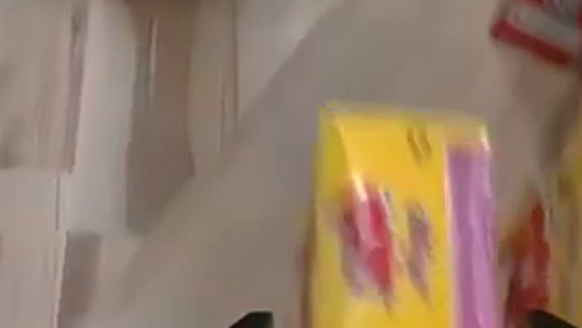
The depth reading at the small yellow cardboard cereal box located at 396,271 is 12.9 cm.
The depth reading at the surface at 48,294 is 40.1 cm.
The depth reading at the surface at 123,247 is 41.9 cm.
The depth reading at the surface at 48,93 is 46.1 cm.
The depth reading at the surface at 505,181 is 30.1 cm.
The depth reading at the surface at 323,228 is 13.3 cm.
